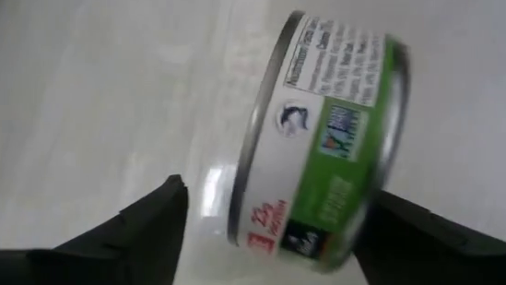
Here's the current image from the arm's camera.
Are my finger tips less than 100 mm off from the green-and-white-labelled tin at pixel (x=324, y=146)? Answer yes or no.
yes

